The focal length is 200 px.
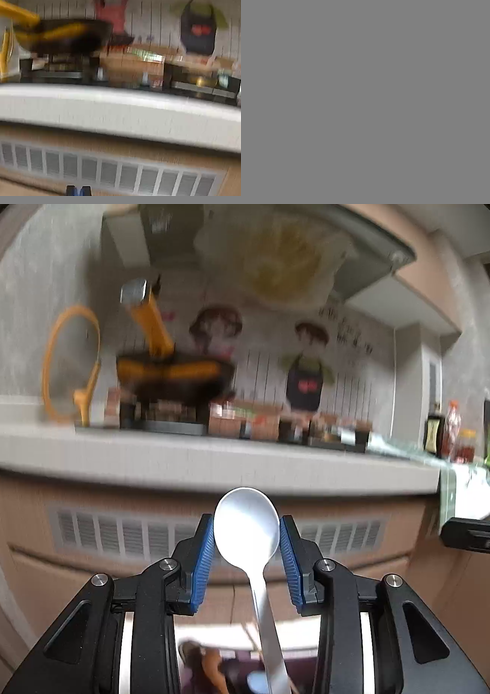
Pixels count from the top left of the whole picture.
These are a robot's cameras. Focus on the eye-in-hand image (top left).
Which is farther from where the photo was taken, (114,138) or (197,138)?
(114,138)

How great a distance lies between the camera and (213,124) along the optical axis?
284mm

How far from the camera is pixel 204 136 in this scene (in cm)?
28.9

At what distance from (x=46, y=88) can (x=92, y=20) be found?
0.800 feet

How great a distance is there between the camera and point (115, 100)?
0.300 m

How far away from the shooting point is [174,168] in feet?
1.095

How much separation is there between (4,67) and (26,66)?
163 mm

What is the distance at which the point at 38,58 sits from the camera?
1.898 ft

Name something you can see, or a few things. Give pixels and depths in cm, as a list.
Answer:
- yellow-handled pan (66, 36): 48.7 cm
- vent grille (112, 167): 35.0 cm

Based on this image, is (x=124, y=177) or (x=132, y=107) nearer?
(x=132, y=107)

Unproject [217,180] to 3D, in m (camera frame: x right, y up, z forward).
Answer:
(0.188, -0.140, 0.326)

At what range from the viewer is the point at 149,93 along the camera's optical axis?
358mm

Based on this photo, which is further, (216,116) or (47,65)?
(47,65)

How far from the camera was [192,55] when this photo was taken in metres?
0.821

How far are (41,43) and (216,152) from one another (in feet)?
1.551

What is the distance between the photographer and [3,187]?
0.406 meters

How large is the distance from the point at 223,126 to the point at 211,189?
0.137 metres

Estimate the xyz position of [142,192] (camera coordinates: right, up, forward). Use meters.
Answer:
(0.047, -0.172, 0.351)
